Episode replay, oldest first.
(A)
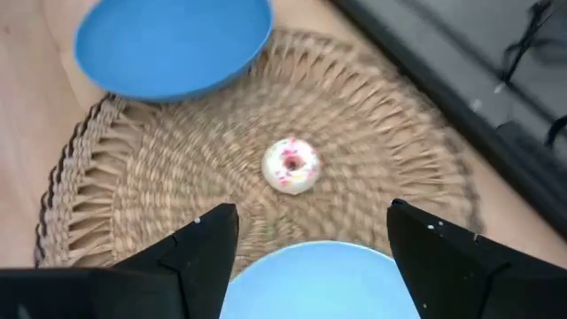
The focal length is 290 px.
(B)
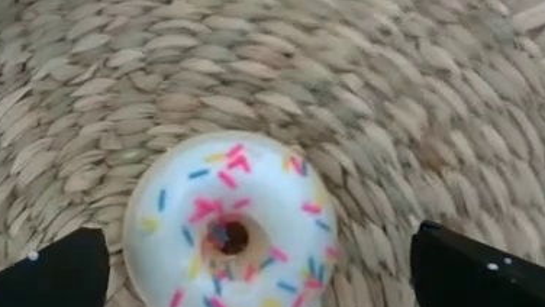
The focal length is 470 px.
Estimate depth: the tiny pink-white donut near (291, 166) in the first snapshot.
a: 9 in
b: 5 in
a
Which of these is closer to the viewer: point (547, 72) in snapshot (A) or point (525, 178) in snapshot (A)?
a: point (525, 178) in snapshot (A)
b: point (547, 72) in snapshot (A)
a
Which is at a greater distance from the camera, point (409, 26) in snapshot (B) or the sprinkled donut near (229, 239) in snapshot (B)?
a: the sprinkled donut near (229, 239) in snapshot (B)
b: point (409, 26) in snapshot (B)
b
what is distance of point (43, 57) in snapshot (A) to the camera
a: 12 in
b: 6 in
a
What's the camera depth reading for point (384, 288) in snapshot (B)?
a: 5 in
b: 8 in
a
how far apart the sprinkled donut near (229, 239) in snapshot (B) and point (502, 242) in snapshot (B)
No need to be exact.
3 in.
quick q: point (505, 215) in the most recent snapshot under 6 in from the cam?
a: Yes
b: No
a
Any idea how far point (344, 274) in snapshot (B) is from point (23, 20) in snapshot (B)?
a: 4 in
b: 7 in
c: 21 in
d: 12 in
a
